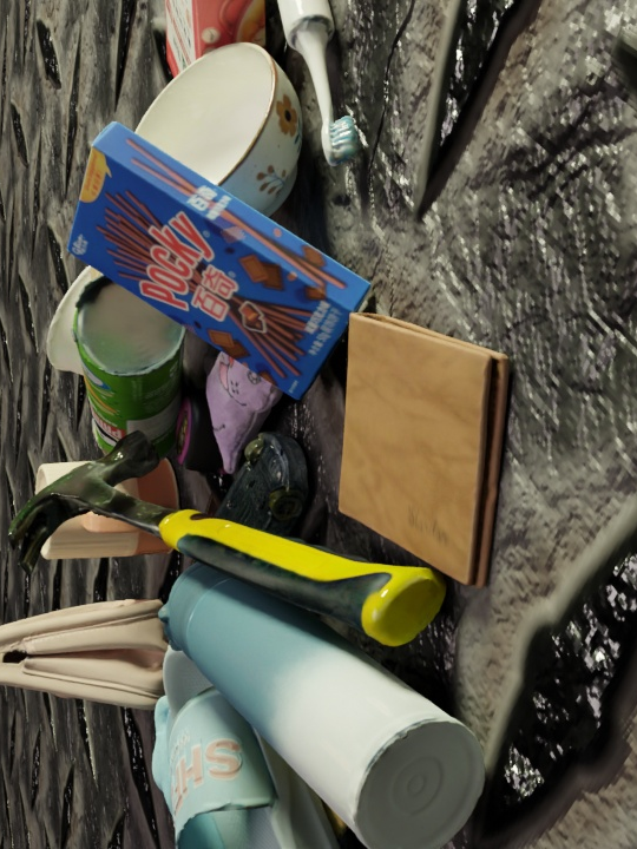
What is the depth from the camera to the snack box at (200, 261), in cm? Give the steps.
Edges: (83, 178), (336, 343)
Actual span parallel to the image plane ~ 15.9 cm
Apparent span = sqrt((336 - 83)**2 + (343 - 178)**2) = 302 px
Focal length ~ 1080 px
Depth = focal length * actual span / apparent span = 1080 * 15.9 / 302 = 56.9 cm
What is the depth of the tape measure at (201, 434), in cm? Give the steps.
Edges: (189, 393), (210, 475)
Actual span parallel to the image plane ~ 5.8 cm
Apparent span = sqrt((210 - 189)**2 + (475 - 393)**2) = 85 px
Depth = focal length * actual span / apparent span = 1080 * 5.8 / 85 = 73.7 cm
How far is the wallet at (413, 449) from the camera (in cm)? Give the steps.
Edges: (432, 331), (409, 553)
Actual span parallel to the image plane ~ 10.0 cm
Apparent span = sqrt((432 - 409)**2 + (553 - 331)**2) = 223 px
Depth = focal length * actual span / apparent span = 1080 * 10.0 / 223 = 48.4 cm
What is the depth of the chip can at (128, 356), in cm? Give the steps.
Edges: (110, 281), (104, 453)
Actual span parallel to the image plane ~ 12.0 cm
Apparent span = sqrt((110 - 104)**2 + (453 - 281)**2) = 172 px
Depth = focal length * actual span / apparent span = 1080 * 12.0 / 172 = 75.3 cm
